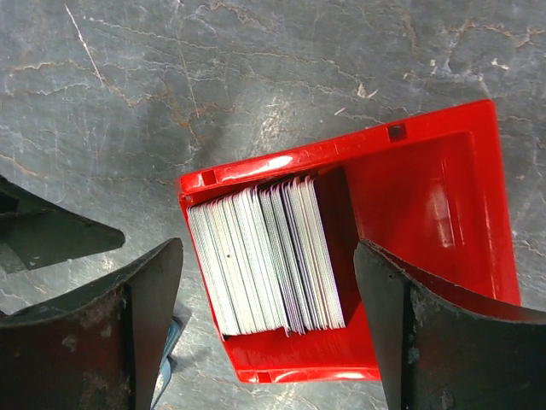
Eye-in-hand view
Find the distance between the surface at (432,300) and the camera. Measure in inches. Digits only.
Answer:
3.2
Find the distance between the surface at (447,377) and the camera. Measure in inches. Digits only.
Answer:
2.9
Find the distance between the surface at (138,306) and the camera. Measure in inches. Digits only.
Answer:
3.9
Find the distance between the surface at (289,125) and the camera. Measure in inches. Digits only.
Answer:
8.9
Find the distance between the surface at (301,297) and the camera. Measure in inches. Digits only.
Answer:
7.5
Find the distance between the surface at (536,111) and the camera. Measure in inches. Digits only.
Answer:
7.2
